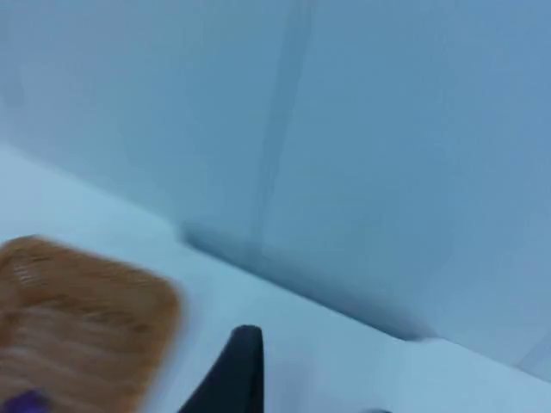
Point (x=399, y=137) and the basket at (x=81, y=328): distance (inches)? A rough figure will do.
The distance is about 17in.
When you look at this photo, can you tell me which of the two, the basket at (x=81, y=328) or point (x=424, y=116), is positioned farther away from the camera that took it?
The basket at (x=81, y=328) lies farther out.
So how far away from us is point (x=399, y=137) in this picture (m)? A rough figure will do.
Point (x=399, y=137) sits about 0.51m away.
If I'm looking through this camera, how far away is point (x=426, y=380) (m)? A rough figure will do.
Its depth is about 0.68m.
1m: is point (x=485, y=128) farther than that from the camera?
No.
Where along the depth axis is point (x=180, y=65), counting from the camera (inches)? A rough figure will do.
Approximately 22in.
